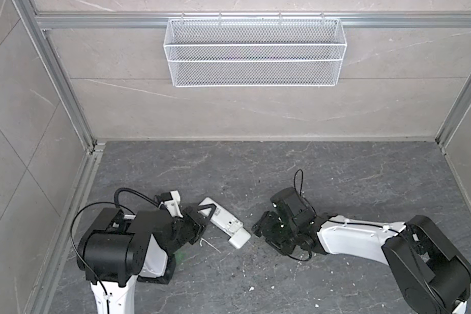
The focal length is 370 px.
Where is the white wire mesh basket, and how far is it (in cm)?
(308, 55), 90.2 cm
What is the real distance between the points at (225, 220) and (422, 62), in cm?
70.9
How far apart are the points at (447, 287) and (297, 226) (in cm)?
31.5
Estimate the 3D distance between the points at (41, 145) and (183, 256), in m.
0.485
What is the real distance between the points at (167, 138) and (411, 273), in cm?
92.8
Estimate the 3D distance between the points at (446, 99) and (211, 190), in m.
0.780
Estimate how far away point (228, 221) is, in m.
1.003
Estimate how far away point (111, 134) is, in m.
1.244
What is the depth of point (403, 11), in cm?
93.2
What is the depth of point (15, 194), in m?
0.882
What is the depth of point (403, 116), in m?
1.191
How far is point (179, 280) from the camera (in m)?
0.929
